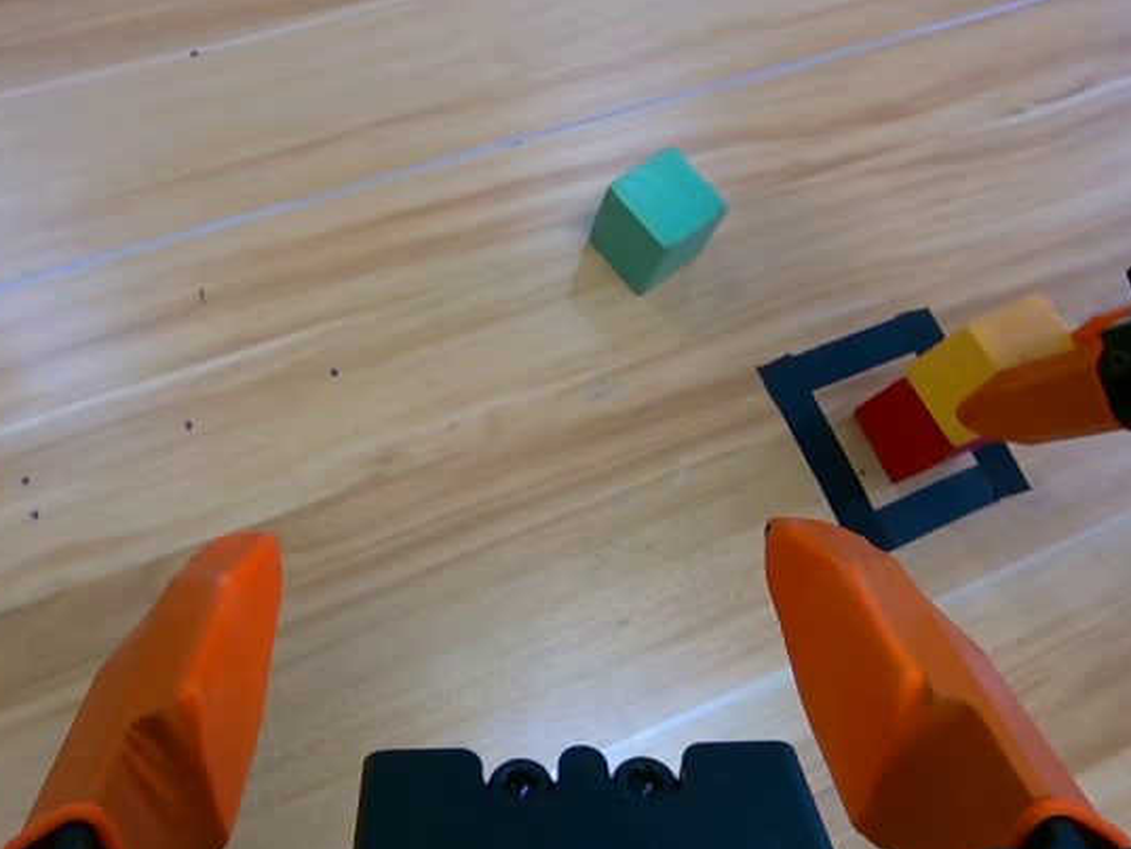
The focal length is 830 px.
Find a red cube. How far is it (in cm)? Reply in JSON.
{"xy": [897, 423], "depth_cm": 36.9}
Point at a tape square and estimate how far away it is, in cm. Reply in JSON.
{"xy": [813, 427], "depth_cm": 39.0}
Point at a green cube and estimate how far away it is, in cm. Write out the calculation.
Pixel: (655, 218)
Edge pixels: (606, 263), (701, 175)
Size in pixels = sqrt((701 - 606)^2 + (263 - 175)^2) = 129 px
True size ≈ 5.6 cm
Distance = focal length * true size / size in pixels = 830 * 5.6 / 129 = 36.0 cm
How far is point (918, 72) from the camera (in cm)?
45.7
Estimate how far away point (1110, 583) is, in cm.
38.5
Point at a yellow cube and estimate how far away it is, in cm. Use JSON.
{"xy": [984, 360], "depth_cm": 31.5}
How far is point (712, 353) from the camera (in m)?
0.40
